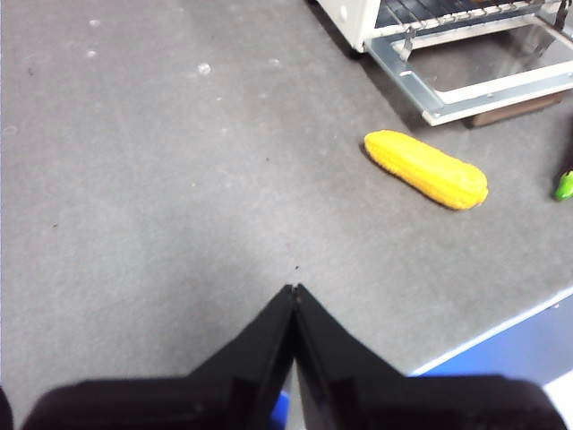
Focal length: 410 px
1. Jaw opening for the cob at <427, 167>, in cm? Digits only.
4.4
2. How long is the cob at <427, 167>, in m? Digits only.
0.134
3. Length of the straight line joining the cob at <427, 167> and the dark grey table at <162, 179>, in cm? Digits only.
27.1
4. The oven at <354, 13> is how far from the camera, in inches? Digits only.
19.7
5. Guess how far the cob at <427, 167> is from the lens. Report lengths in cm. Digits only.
40.6
